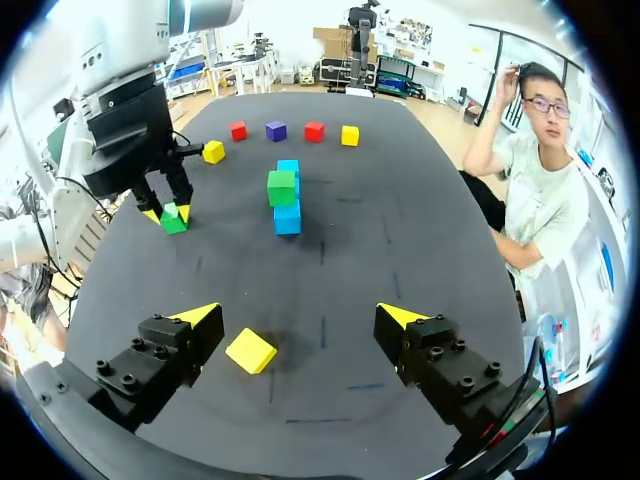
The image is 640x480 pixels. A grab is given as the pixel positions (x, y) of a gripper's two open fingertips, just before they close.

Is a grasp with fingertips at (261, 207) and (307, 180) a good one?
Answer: Yes

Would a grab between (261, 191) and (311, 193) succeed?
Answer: Yes

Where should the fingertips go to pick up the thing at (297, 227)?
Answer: [[264, 192], [304, 185]]

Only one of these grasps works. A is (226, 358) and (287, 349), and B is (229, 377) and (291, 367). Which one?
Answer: A

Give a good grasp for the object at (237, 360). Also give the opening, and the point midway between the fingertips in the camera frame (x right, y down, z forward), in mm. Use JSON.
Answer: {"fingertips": [[234, 335], [278, 370]], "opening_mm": 53, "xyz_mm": [-46, 109, 166]}

